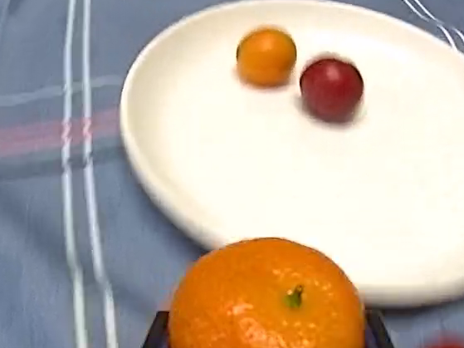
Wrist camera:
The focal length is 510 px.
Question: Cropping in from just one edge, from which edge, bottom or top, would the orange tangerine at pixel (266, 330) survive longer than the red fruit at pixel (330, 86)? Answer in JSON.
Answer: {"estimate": "top"}

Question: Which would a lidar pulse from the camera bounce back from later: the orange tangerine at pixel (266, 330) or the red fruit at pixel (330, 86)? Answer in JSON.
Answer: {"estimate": "the red fruit"}

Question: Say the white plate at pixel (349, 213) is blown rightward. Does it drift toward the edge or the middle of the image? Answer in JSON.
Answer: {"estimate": "the edge"}

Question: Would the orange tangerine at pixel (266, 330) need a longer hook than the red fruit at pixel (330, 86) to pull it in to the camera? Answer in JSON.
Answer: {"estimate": "no"}

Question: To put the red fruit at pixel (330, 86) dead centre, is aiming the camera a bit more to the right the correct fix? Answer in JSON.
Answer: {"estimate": "yes"}

